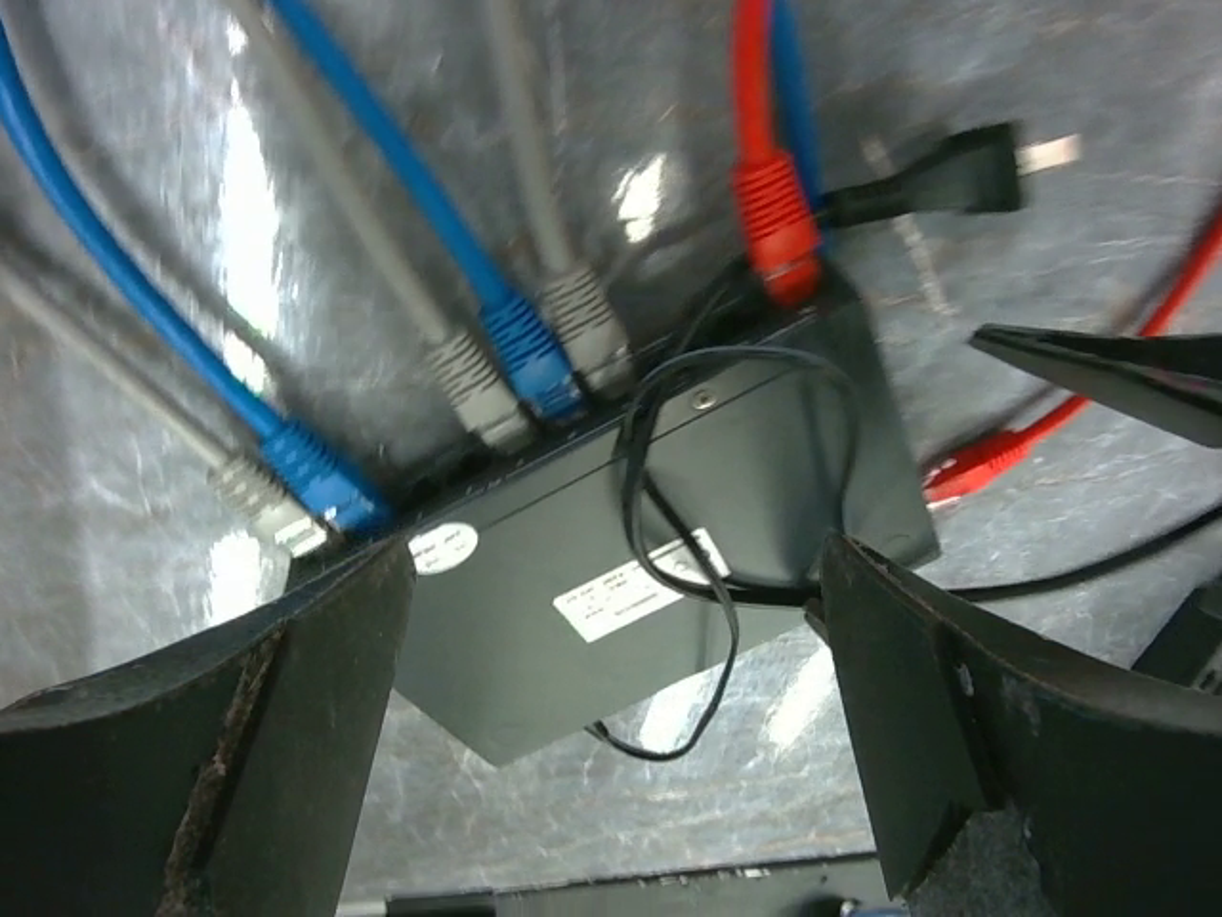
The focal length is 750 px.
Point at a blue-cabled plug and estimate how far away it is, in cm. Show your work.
Position in the image: (319, 478)
Edge pixels: (275, 432), (375, 532)
Apparent size = √((375 - 275)² + (532 - 432)²) = 141 px
Physical size ≈ 3.6 cm
Distance from the camera = focal length · physical size / apparent size = 750 · 3.6 / 141 = 19.1 cm
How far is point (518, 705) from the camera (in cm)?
22.9
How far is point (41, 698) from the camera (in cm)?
7.1
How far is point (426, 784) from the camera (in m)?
0.28
